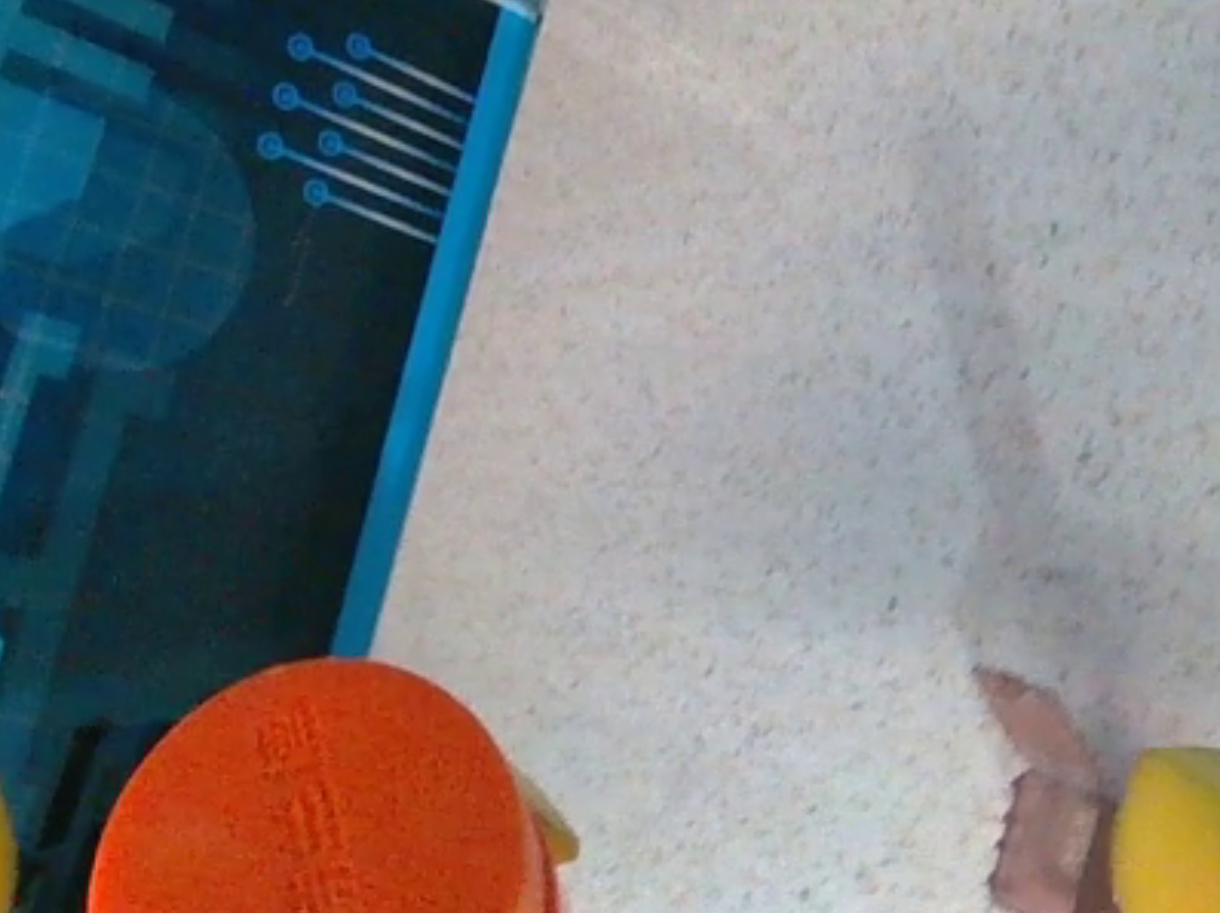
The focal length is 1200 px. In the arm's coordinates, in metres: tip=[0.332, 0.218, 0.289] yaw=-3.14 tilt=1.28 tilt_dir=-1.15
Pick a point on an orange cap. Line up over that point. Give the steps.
Orange cap: pixel (311, 877)
Spot straight below the gripper: right of the picture
Error right in the picture ≈ -0.050 m
Error up in the picture ≈ 0.004 m
Picture right, in the arm's axes = (cos(yaw), sin(yaw)) = (cos(-3.14), sin(-3.14)) = (-1.000, -0.002)
Picture up, in the arm's axes = (-sin(yaw), cos(yaw)) = (0.002, -1.000)
Move = error right * picture right + error up * picture up = -0.050 * (-1.000, -0.002) + 0.004 * (0.002, -1.000) = (0.050, -0.004) m
New position = tip + move = (0.332, 0.218) + (0.050, -0.004) = (0.382, 0.214) m
Distance to move = sqrt(0.050^2 + (-0.004)^2) = 0.050 m
Lined up to begin with (within 0.02 m)? 0.050 >= 0.02, so no
